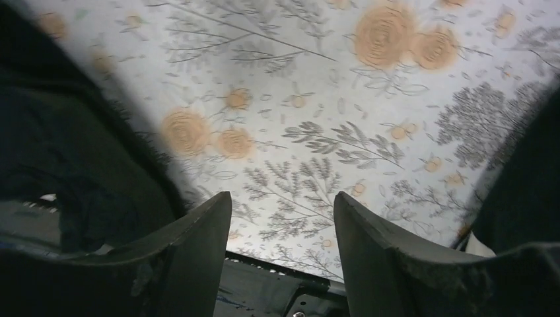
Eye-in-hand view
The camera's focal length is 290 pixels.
[INFO] measured depth of pixel (424,172): 10.1 inches
[INFO] pixel (410,94) camera depth: 8.9 inches
[INFO] depth reading for pixel (533,131): 9.0 inches
[INFO] less depth (pixel (316,201) vs pixel (384,82)): pixel (384,82)
[INFO] pixel (475,248) depth from viewpoint: 10.3 inches
[INFO] viewer distance to pixel (481,197): 10.6 inches
[INFO] range pixel (316,201) to pixel (410,94): 4.8 inches
